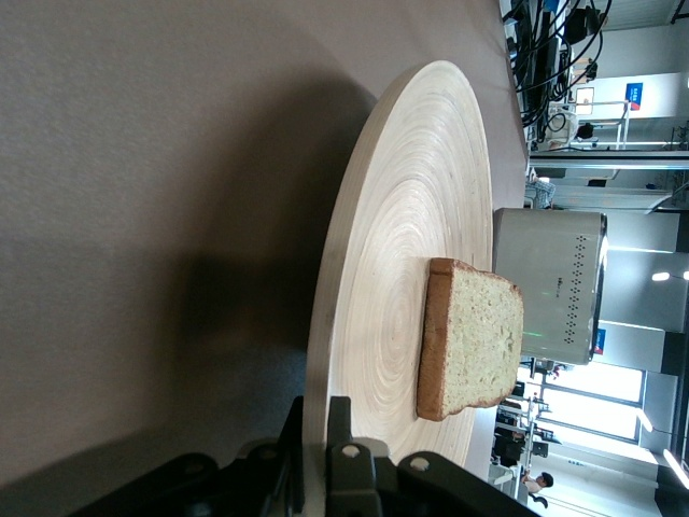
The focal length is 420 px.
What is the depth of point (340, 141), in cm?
23.4
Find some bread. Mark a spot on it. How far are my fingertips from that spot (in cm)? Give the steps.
Where the fingertips would meet: at (321, 421), depth ≈ 16.4 cm
Bread: at (475, 307), depth ≈ 32.5 cm
Forward = object depth - fingertip depth = 32.5 - 16.4 = 16.1 cm
Right of the fingertips ≈ 11.0 cm
Down from the fingertips ≈ -2.8 cm
Straight-line distance = √(forward² + right² + down²) = √(16.1² + 11.0² + (-2.8)²) = 19.7 cm
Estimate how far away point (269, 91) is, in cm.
17.6
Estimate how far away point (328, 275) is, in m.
0.136
